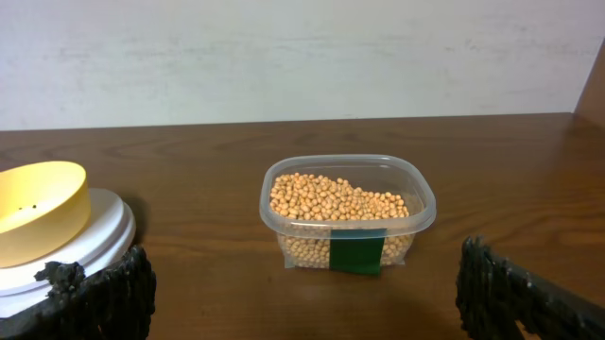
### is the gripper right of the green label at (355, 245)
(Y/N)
N

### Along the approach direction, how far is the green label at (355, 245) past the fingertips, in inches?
about 5.4 in

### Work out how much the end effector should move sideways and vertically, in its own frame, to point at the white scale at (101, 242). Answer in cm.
left: 18.9 cm, then down: 11.2 cm

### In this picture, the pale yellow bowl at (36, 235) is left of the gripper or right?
left

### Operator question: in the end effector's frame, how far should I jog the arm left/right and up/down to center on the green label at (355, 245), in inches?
right: 1.8 in, then down: 3.8 in

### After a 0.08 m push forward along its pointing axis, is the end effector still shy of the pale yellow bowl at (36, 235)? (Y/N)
Y

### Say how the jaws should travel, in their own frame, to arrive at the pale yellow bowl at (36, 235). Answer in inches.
left: 8.6 in, then down: 3.3 in, then forward: 5.1 in

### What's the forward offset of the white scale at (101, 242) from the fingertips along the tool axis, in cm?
about 16.0 cm

